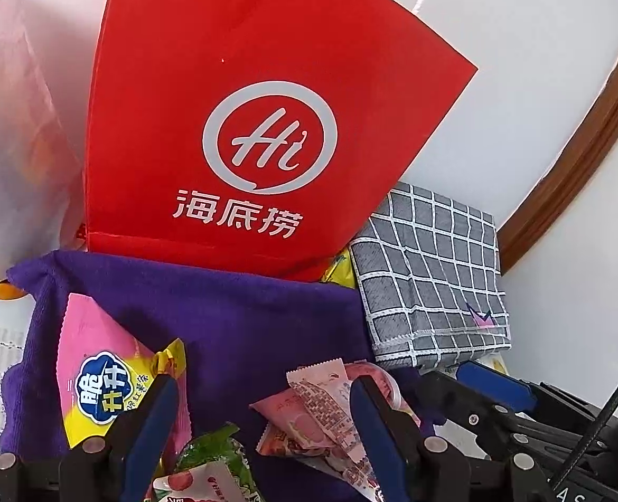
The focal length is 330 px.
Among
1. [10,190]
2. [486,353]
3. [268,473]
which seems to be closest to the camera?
[10,190]

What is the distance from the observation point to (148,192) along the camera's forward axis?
0.199 metres

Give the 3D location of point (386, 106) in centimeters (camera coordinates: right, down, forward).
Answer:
(5.3, -9.5, 19.5)

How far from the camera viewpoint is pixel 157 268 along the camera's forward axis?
9.17 inches

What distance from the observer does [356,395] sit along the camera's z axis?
0.355 feet

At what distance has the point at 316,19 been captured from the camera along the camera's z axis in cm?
14.2

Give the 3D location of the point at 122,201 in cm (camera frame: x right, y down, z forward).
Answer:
(-12.7, -3.8, 19.7)

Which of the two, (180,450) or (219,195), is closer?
(180,450)

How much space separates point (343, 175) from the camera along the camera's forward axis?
0.230m

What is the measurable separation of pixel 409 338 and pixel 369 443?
0.218 meters

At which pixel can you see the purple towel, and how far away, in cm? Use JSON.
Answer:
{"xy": [249, 311], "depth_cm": 27.8}

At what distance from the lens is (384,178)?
0.246m

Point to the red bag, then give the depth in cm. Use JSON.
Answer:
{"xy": [270, 105], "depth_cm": 17.5}

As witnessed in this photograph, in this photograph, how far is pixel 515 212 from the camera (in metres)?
0.576

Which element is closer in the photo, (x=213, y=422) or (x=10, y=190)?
(x=10, y=190)

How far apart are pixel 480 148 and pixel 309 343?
384 millimetres

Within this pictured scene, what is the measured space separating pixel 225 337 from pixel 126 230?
11.9 cm

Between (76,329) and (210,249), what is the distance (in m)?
0.128

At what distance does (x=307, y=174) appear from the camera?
0.221 metres
